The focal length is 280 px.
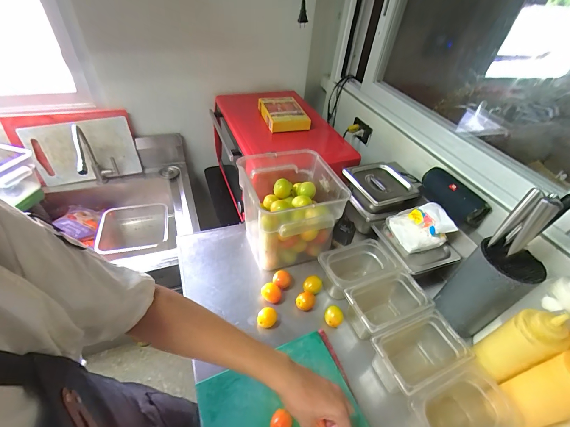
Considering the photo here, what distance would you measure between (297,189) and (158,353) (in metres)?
1.221

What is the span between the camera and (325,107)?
1463 millimetres

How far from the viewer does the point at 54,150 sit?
3.334 ft

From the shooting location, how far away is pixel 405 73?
1.222 m

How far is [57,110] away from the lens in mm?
1043

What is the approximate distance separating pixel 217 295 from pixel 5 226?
0.490 metres

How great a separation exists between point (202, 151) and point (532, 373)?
1.324 metres

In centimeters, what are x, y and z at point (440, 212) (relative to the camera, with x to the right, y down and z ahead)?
(36.9, -0.4, 65.9)

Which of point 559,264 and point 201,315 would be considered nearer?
point 201,315

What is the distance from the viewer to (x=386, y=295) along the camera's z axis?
2.276ft

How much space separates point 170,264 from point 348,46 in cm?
112.6

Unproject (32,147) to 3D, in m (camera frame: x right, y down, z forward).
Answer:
(-0.905, -0.237, 0.996)

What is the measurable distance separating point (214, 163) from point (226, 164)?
61 mm

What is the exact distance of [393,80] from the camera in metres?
1.241

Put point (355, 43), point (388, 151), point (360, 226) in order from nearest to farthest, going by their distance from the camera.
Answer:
point (360, 226), point (388, 151), point (355, 43)

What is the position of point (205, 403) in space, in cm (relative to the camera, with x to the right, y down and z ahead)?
(-14.2, 33.8, 49.4)

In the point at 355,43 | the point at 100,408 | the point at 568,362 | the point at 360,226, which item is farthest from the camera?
the point at 355,43

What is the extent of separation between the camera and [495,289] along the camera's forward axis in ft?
1.694

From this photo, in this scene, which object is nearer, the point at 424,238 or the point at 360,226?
the point at 424,238

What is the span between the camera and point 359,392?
57.6cm

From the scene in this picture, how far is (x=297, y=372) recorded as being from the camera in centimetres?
42.8

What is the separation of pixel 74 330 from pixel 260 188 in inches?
21.41
